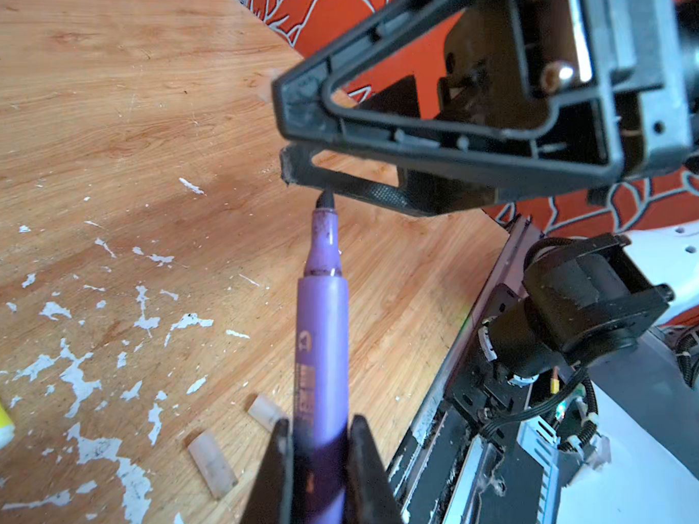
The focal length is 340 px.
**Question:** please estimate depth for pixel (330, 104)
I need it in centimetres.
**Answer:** About 8.8 cm

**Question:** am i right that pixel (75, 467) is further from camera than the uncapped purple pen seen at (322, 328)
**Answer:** Yes

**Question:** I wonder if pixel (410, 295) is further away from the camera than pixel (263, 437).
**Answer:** Yes

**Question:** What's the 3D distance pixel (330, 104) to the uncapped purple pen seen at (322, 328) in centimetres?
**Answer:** About 5.4 cm

